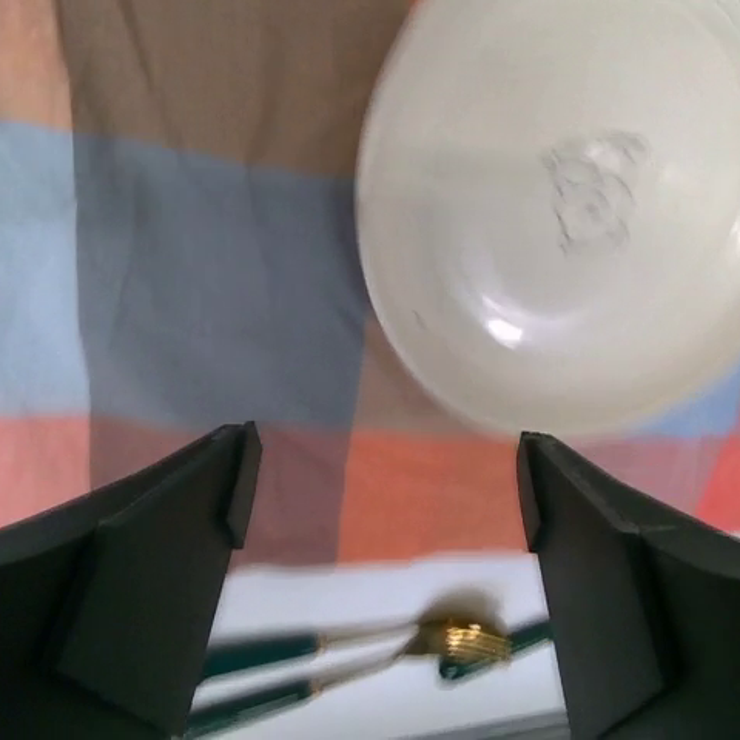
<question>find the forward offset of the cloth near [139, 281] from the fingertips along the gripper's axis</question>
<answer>7.3cm.</answer>
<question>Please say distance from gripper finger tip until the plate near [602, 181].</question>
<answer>15.4cm.</answer>
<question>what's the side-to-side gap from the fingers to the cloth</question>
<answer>Left 8.6cm.</answer>
